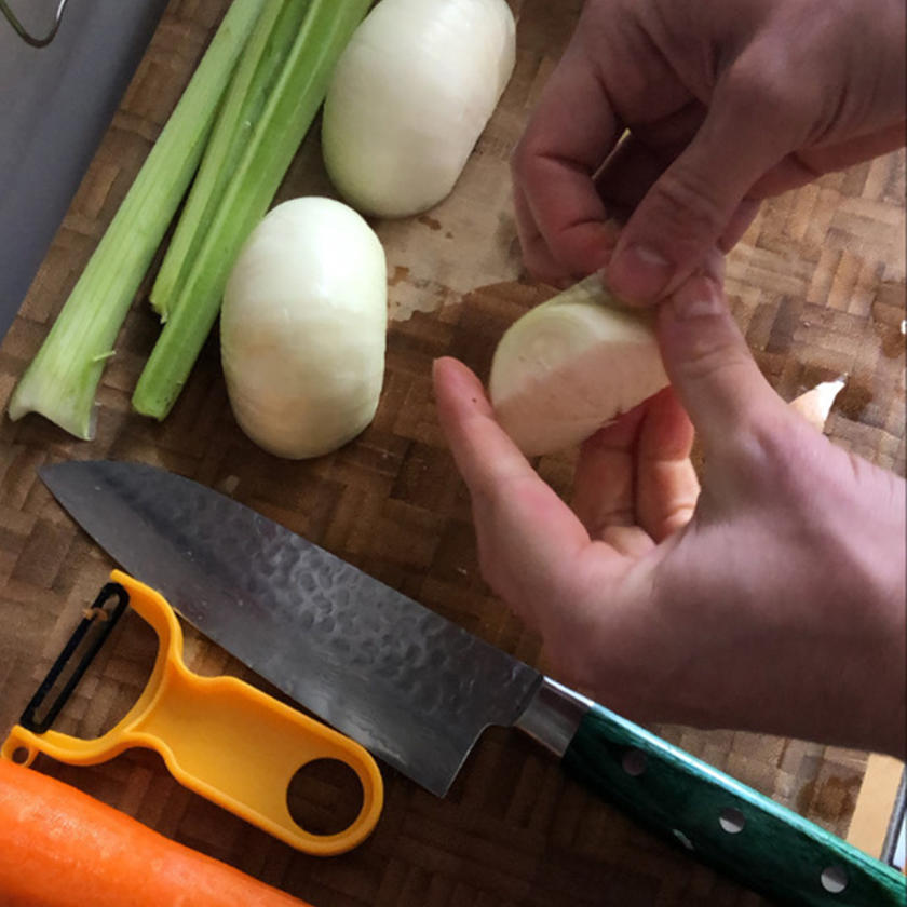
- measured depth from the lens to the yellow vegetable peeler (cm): 56.9
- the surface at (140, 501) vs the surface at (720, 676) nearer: surface at (720, 676)
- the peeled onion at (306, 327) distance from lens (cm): 56.1
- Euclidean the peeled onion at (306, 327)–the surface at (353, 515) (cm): 7.6
